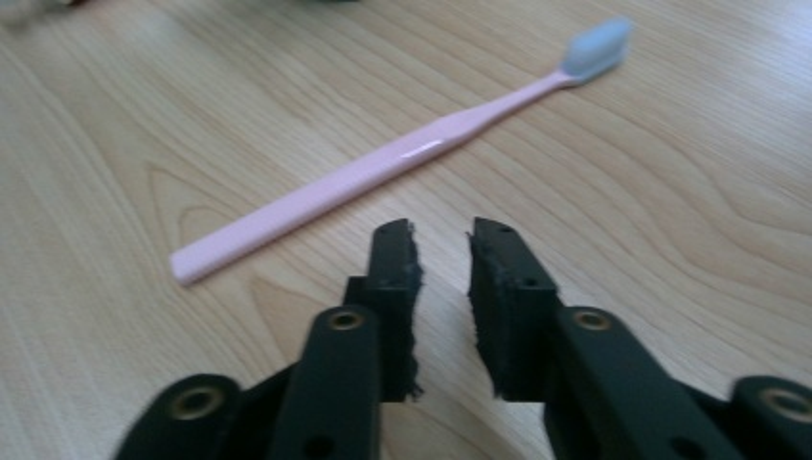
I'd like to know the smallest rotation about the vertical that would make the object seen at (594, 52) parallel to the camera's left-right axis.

Approximately 29°.

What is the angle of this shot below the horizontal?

Approximately 63°.

